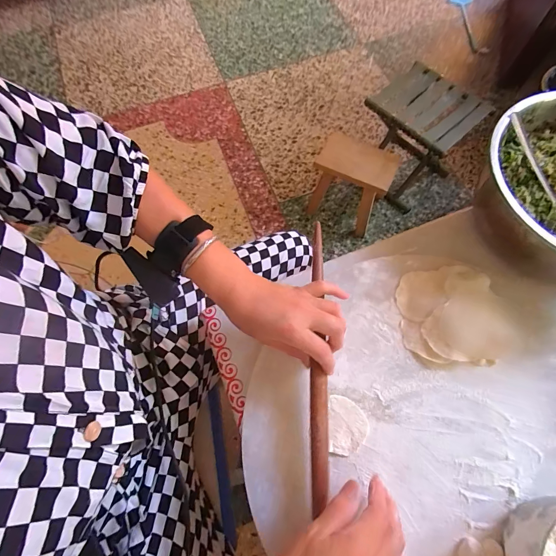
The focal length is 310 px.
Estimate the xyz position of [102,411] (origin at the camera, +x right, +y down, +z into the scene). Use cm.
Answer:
(-14.9, 11.3, 26.7)

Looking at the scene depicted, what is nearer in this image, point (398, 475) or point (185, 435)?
point (398, 475)

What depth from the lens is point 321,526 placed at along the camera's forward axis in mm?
267

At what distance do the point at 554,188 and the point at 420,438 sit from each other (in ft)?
1.264

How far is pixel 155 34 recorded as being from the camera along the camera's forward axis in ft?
5.097

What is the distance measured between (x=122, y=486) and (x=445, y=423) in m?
0.370

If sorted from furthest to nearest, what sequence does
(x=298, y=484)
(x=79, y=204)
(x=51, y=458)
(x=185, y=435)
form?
(x=185, y=435) > (x=298, y=484) > (x=79, y=204) > (x=51, y=458)

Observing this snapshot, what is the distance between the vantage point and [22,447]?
19.9 centimetres

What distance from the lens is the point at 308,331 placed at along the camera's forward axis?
33.1cm

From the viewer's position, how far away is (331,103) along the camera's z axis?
135.2cm

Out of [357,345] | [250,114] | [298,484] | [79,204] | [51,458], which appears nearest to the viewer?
[51,458]

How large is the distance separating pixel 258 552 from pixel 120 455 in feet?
2.578

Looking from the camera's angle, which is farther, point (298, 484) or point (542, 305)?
point (542, 305)

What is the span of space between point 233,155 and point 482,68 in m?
1.173

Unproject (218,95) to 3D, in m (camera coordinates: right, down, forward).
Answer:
(-0.264, -0.812, 1.398)

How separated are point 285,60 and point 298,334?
5.201 ft

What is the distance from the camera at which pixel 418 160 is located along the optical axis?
1.251m

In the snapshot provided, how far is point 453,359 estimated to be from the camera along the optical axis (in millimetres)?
378

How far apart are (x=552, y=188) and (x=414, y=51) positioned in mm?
1423

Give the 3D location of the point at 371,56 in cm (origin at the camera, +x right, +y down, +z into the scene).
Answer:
(42.6, -100.4, 142.7)

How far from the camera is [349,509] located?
278mm

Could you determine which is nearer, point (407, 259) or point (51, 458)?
point (51, 458)

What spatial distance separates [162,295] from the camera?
1.131ft
